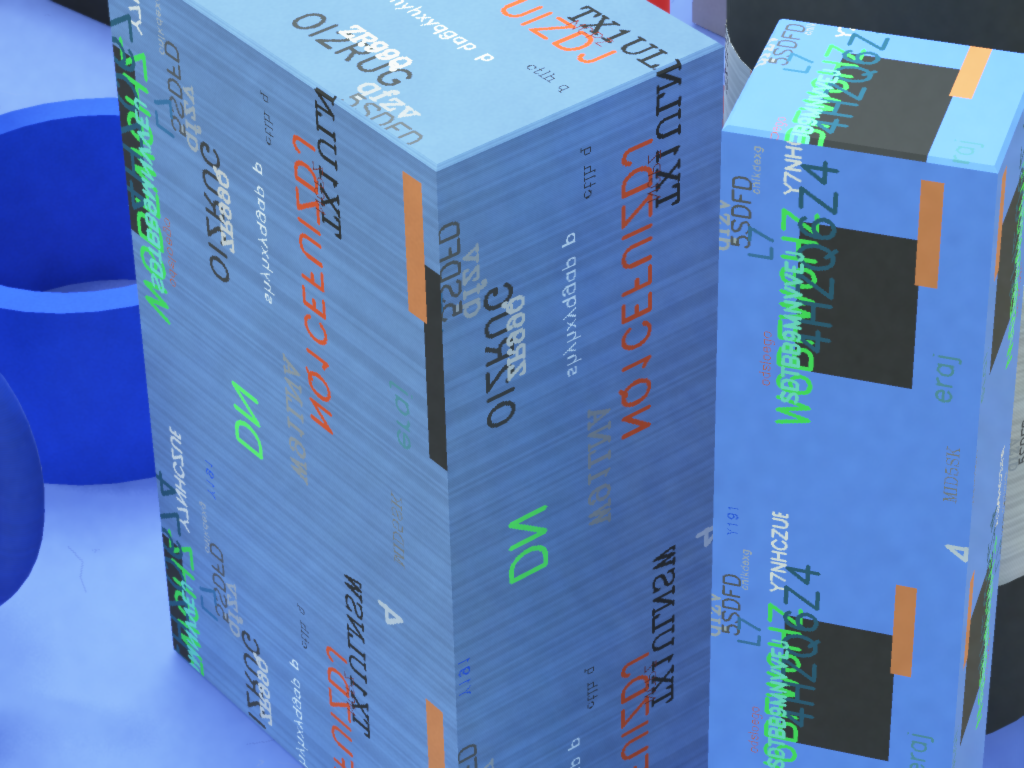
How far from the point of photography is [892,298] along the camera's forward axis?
54.4 cm

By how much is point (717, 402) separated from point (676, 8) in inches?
15.55

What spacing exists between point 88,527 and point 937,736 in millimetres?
241

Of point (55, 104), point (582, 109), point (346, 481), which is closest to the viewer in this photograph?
point (582, 109)

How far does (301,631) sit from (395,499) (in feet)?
0.210

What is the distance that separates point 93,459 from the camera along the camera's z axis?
77.0 cm

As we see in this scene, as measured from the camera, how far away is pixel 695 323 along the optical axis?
62.2cm

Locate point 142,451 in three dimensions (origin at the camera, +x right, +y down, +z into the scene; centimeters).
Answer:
(-8.4, 1.5, 77.1)

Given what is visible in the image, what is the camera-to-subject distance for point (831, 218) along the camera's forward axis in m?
0.539

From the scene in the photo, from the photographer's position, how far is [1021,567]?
2.222 ft

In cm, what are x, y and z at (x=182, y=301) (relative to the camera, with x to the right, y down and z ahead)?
(-6.4, -1.6, 65.6)

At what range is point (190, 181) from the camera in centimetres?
63.4

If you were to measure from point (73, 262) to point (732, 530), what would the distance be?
29.9cm

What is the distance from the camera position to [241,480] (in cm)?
66.6

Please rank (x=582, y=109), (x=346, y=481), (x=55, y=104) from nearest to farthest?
(x=582, y=109) → (x=346, y=481) → (x=55, y=104)

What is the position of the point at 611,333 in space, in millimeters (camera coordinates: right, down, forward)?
(18, -9, 608)

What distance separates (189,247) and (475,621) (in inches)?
3.62

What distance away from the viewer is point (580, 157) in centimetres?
58.1

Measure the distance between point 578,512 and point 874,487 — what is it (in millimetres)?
76

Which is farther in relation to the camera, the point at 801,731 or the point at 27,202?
the point at 27,202

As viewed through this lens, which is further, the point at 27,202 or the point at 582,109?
the point at 27,202

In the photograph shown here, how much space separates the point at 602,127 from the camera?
22.88 inches

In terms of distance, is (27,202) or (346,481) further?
(27,202)
